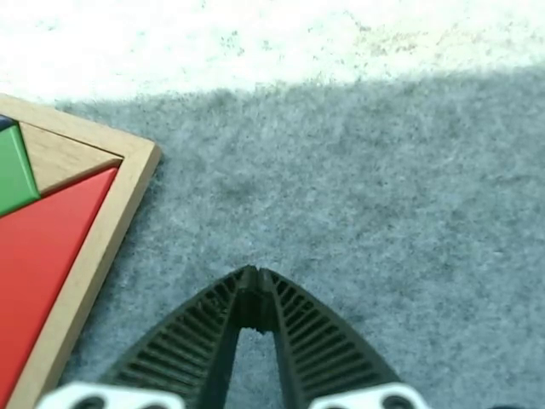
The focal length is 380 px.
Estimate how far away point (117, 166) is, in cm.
15.1
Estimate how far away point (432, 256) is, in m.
0.145
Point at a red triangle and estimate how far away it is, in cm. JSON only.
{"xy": [43, 234], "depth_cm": 14.4}
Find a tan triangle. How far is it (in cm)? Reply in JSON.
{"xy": [61, 161], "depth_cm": 15.1}
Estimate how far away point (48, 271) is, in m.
0.140
